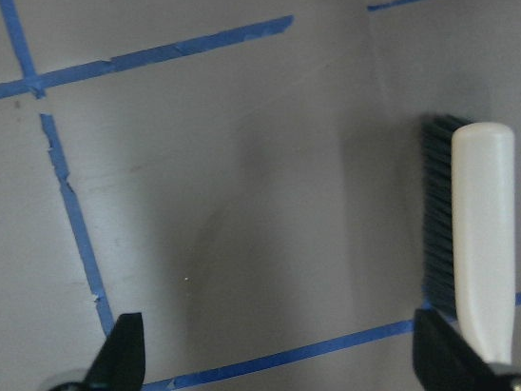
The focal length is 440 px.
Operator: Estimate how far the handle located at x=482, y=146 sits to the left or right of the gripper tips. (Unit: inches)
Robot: right 5.2 in
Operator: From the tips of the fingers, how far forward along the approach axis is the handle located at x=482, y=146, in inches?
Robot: approximately 4.5 in
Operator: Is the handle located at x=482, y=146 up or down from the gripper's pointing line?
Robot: up
